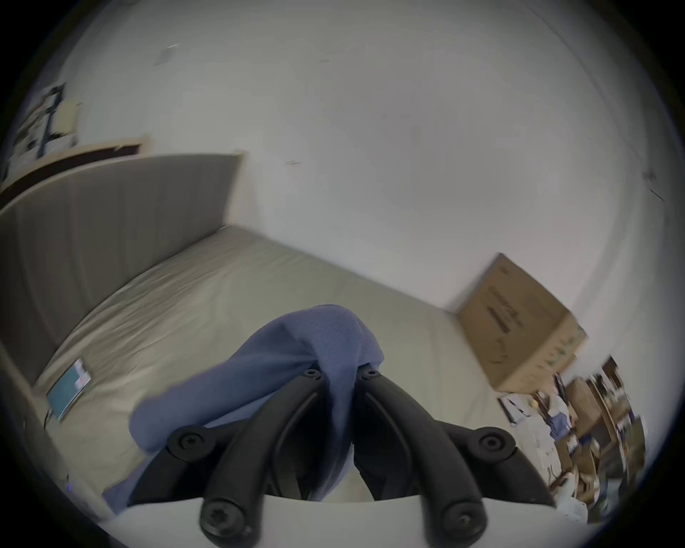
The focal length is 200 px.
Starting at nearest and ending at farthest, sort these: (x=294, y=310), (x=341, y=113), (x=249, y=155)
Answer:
(x=294, y=310) < (x=341, y=113) < (x=249, y=155)

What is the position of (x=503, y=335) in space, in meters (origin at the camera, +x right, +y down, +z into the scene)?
(0.792, 0.300, 0.767)

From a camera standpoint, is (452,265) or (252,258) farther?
(452,265)

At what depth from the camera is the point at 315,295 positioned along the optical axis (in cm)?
77.2

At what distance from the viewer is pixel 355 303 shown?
83.8cm

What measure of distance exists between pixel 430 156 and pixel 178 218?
108.7 centimetres

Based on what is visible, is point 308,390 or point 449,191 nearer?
point 308,390

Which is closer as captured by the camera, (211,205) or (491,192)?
(211,205)

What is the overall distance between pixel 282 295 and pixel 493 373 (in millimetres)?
1015

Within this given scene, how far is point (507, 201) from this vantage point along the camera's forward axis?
841mm

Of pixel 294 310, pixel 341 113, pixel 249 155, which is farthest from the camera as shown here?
pixel 249 155

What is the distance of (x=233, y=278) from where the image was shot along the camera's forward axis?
64.6 cm

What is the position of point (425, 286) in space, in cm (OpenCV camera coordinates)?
(47.8, 6.6, 111.5)

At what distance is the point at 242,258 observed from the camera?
772 millimetres

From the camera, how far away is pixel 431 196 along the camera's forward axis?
88.6 cm

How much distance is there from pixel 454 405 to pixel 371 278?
0.75m

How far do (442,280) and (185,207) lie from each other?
130.0 cm

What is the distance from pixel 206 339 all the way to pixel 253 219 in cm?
72.8

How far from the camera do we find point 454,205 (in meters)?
0.90

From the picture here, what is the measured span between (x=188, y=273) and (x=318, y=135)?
30.96 inches

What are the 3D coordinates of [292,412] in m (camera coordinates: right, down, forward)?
(-0.018, 0.050, 0.061)

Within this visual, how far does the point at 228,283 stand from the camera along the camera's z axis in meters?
0.61

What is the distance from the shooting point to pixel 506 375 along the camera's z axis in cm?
64.9
